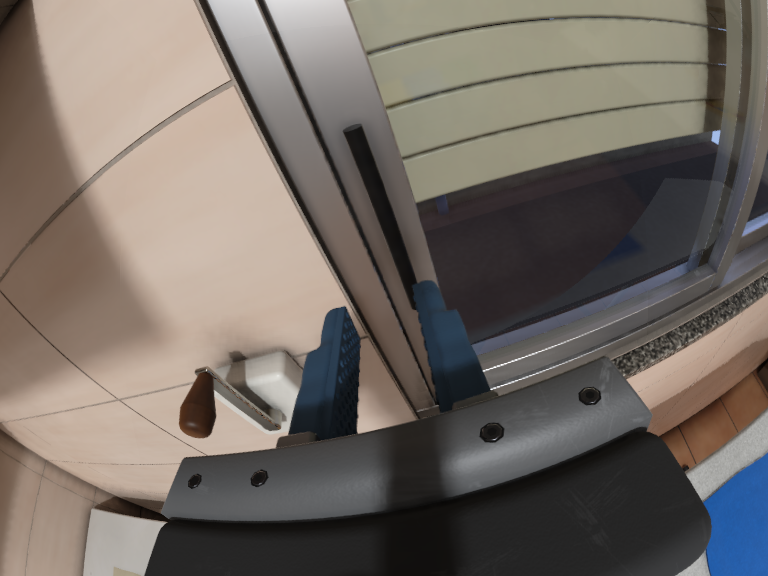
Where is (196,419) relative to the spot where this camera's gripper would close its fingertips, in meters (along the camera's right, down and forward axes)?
(-0.118, 0.071, 0.023)

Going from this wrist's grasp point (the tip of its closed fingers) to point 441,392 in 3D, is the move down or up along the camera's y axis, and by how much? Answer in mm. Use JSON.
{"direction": "down", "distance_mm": 17}

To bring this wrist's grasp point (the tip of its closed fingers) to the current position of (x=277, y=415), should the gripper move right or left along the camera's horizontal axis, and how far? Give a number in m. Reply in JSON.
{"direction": "left", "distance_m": 0.096}

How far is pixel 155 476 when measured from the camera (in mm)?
526

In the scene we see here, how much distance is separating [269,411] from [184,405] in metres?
0.104

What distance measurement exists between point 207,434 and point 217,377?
46 millimetres

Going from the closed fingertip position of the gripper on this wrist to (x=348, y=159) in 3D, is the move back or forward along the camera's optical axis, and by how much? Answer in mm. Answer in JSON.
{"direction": "forward", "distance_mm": 33}

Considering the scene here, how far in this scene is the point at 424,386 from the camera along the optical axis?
0.357 meters

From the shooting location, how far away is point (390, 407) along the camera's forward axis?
361mm

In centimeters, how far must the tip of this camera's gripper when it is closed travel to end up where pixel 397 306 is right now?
12.1

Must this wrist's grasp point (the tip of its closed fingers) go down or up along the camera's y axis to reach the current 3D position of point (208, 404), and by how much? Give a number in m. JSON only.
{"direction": "down", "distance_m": 0.065}

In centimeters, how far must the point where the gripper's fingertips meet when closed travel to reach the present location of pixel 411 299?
7.3

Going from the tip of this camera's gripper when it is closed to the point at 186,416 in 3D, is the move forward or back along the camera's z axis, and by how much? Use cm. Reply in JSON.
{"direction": "forward", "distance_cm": 2.2}

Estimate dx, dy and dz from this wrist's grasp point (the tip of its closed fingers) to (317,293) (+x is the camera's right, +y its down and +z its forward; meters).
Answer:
(-0.048, -0.007, 0.080)

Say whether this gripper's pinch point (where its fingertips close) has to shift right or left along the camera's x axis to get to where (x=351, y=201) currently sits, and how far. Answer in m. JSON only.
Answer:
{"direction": "left", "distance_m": 0.021}

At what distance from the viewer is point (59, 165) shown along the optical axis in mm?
134

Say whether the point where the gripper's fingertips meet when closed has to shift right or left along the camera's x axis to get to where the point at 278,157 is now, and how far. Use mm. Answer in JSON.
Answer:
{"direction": "left", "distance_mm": 60}

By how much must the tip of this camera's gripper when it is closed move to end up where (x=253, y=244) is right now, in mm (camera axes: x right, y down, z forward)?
(-83, -39, 46)

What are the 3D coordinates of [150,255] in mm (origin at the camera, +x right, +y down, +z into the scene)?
(-161, -22, 193)
